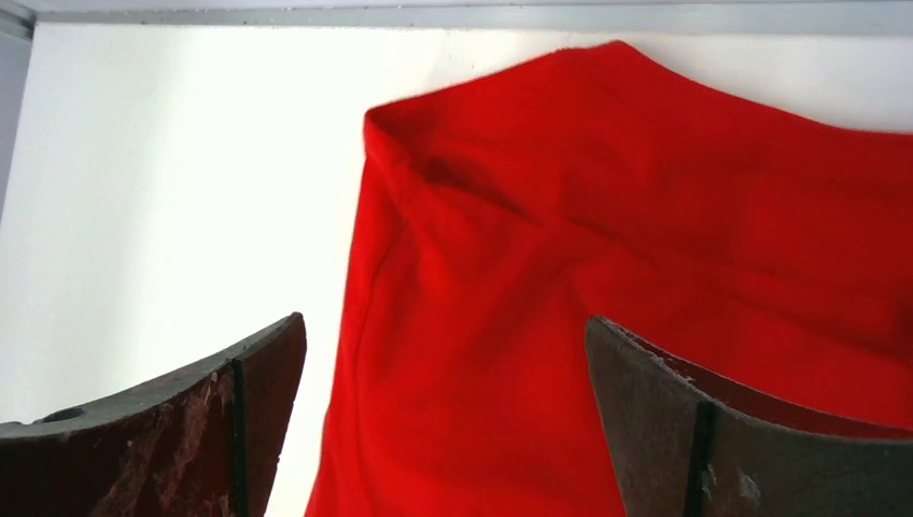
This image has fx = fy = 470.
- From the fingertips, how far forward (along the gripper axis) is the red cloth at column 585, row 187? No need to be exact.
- 7 cm
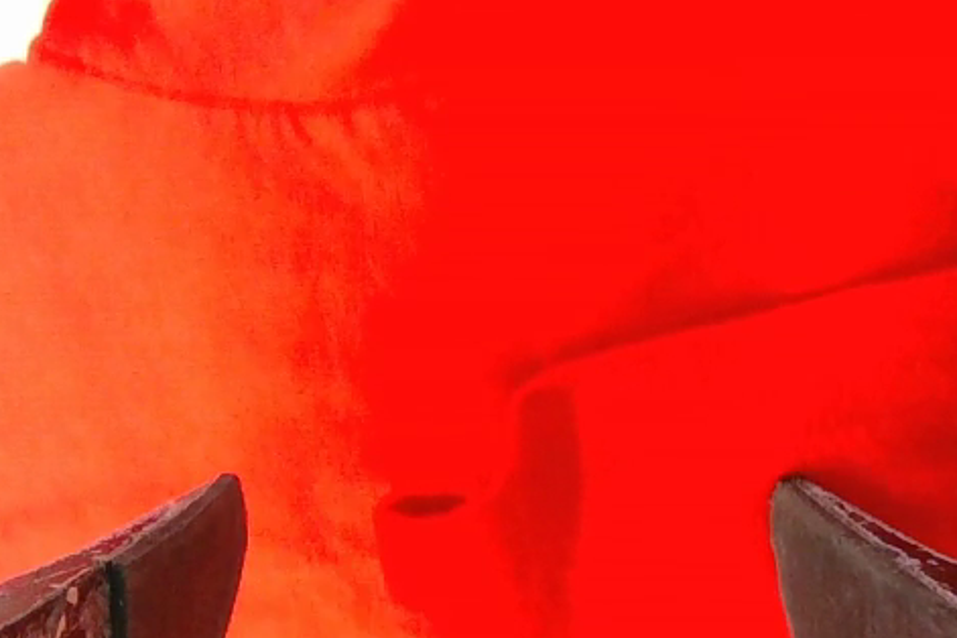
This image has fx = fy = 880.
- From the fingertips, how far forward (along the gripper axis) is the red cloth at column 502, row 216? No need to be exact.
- 4 cm
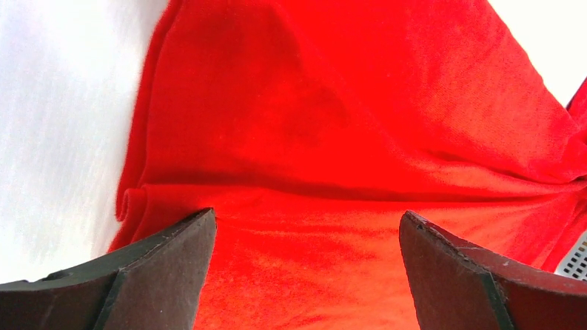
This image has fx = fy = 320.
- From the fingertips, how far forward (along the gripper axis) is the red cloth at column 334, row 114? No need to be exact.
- 5 cm
